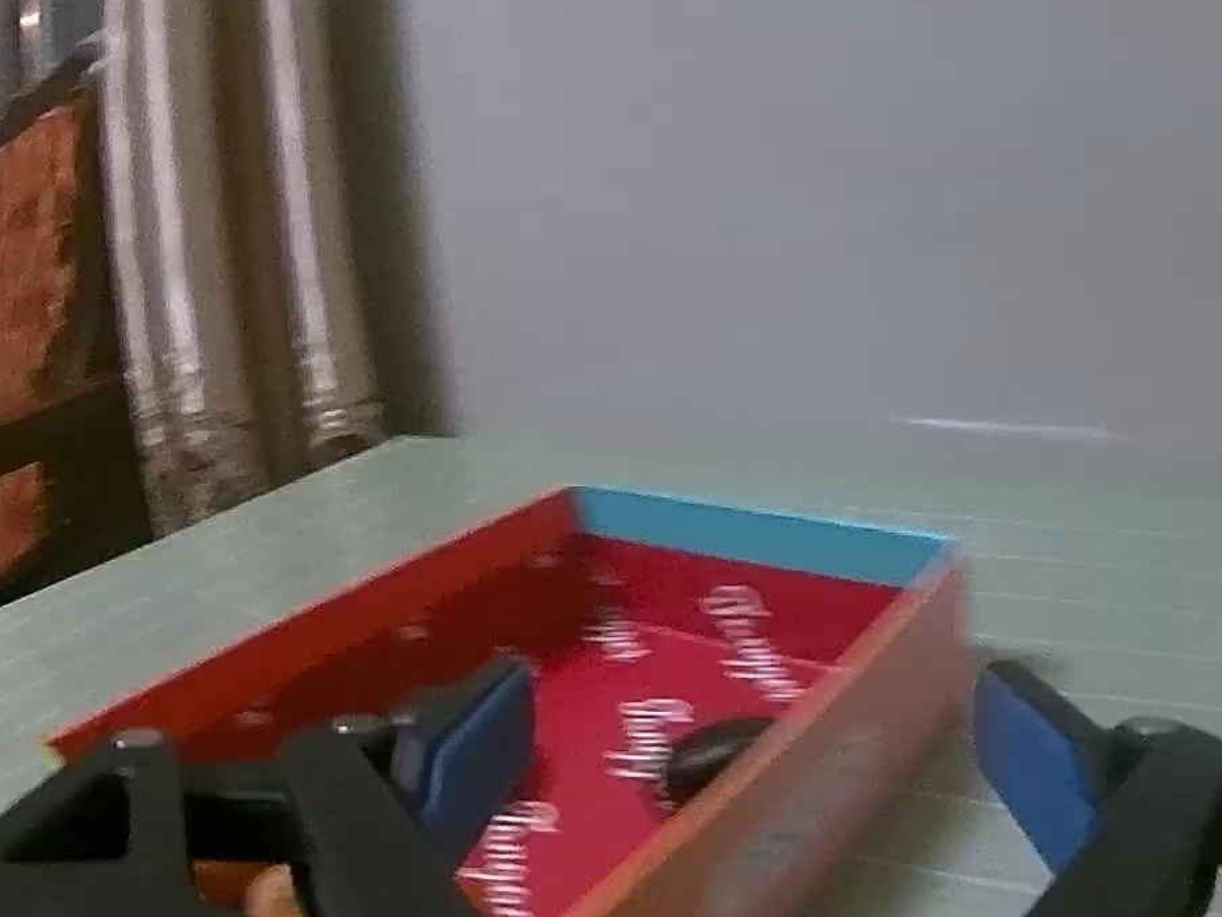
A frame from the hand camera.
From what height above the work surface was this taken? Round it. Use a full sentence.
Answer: The camera is 7in above the work surface.
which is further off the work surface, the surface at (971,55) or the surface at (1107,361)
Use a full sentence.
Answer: The one that's higher is the surface at (971,55).
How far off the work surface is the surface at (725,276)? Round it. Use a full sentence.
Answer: The surface at (725,276) is 4in above the work surface.
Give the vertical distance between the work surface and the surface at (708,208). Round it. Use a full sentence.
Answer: Relative to the work surface, the height of the surface at (708,208) is 6in.
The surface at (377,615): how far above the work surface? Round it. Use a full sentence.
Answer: Relative to the work surface, the height of the surface at (377,615) is 2in.
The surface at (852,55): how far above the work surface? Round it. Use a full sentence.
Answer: The surface at (852,55) is 10in above the work surface.
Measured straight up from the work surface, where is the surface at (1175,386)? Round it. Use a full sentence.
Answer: Relative to the work surface, the height of the surface at (1175,386) is 2in.
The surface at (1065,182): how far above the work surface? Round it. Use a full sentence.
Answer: Relative to the work surface, the height of the surface at (1065,182) is 6in.
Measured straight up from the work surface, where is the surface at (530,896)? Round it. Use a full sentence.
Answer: Relative to the work surface, the height of the surface at (530,896) is 0in.
